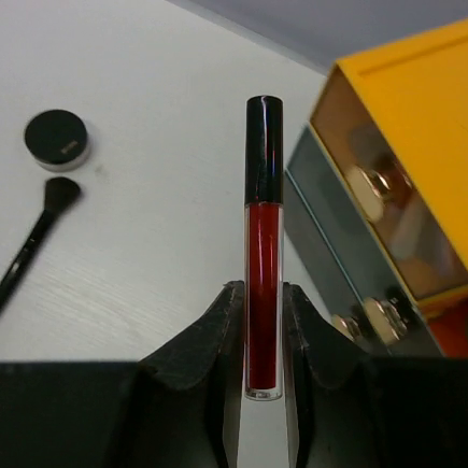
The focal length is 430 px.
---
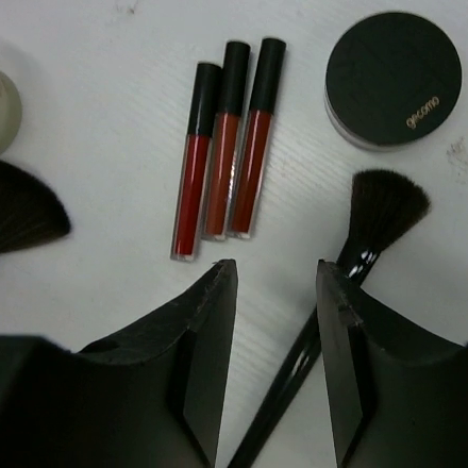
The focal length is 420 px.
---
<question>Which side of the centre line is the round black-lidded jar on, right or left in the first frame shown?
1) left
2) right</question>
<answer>1</answer>
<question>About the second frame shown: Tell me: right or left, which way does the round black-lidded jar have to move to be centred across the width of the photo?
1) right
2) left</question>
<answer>2</answer>
